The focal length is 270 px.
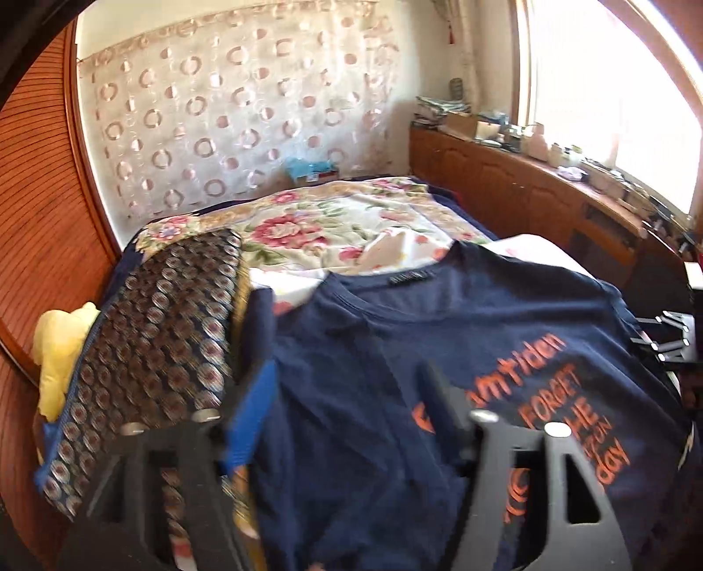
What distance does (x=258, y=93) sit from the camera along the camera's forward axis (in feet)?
4.407

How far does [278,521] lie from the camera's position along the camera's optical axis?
4.84 inches

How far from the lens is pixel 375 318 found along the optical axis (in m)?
0.276

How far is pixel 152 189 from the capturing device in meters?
1.431

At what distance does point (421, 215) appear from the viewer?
104.0 centimetres

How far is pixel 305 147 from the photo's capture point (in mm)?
1704

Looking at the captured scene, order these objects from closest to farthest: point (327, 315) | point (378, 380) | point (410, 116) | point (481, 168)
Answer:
point (378, 380), point (327, 315), point (481, 168), point (410, 116)

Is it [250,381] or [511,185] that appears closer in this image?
[250,381]

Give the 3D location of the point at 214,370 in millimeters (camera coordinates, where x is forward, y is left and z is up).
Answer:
(152, 83, -47)

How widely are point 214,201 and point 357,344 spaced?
73.40 inches

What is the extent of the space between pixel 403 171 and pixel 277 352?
2186 millimetres

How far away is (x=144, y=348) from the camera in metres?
0.164

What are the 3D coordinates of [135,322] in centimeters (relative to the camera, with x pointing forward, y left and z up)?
(18.6, 18.5, -2.3)

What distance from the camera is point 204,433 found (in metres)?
0.063

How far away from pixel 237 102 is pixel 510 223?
72.56 inches

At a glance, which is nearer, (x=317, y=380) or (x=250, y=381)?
(x=250, y=381)

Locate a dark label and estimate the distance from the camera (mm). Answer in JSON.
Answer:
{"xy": [409, 278], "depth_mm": 321}

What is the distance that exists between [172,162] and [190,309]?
1.831m
